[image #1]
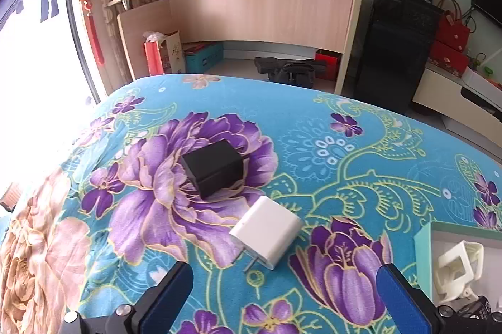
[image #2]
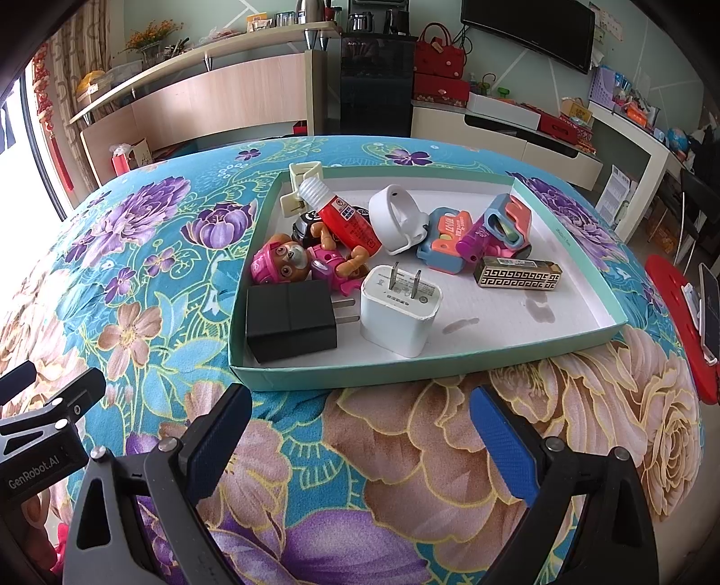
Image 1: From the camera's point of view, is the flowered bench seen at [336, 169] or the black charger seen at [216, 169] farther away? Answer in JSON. {"estimate": "flowered bench"}
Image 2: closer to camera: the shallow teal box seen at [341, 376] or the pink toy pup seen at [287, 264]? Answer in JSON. {"estimate": "shallow teal box"}
